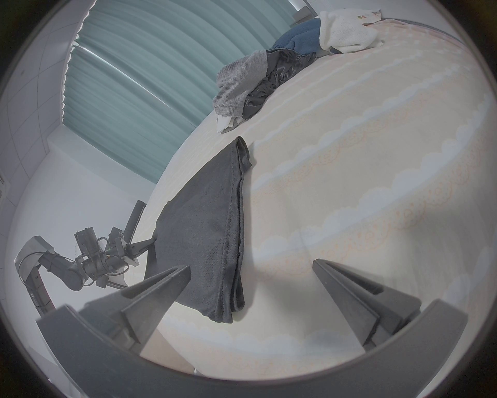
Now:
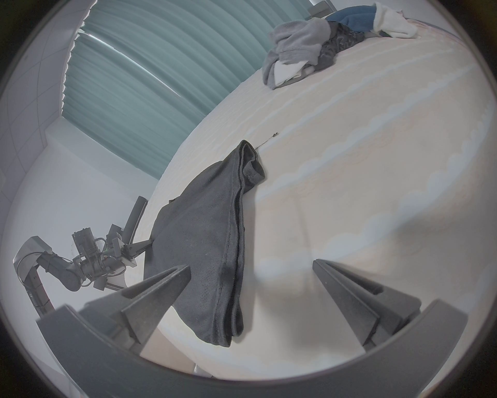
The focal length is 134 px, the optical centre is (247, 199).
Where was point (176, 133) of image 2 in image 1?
[170, 141]
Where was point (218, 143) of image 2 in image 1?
[182, 178]
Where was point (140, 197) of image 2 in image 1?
[138, 201]
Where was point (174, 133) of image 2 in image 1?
[168, 142]
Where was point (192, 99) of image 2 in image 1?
[183, 110]
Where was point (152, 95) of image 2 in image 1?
[145, 107]
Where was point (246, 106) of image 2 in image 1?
[205, 143]
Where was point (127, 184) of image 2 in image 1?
[126, 188]
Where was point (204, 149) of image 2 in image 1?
[177, 178]
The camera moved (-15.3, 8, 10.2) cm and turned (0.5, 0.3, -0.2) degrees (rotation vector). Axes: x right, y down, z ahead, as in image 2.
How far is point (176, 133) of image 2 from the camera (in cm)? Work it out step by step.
In image 1: (170, 141)
Lens distortion: too large to triangulate
Depth ~ 159.6 cm
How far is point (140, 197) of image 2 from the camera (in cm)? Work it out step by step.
In image 1: (138, 201)
Lens distortion: too large to triangulate
Depth ~ 198.4 cm
